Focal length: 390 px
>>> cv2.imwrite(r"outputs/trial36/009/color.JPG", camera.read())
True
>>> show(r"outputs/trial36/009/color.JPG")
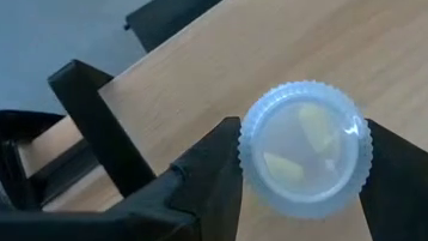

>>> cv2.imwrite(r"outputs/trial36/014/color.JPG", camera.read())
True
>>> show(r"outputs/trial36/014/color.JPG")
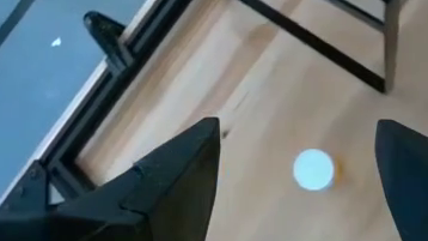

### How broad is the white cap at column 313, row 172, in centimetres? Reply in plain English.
The white cap at column 313, row 172: about 2.9 centimetres.

